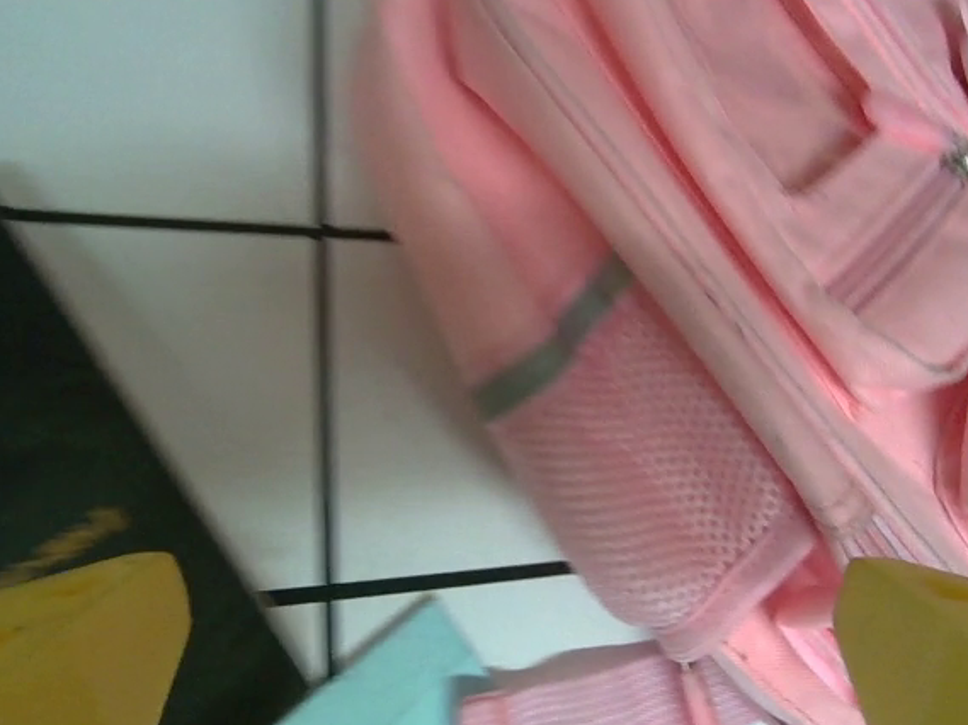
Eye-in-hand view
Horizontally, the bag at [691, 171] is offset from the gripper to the right.
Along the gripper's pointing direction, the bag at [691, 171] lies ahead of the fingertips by 89 mm.
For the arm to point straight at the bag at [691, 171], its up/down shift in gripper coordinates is 39 mm up.
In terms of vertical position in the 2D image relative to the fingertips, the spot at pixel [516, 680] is further down.
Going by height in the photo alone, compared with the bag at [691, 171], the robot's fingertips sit lower.
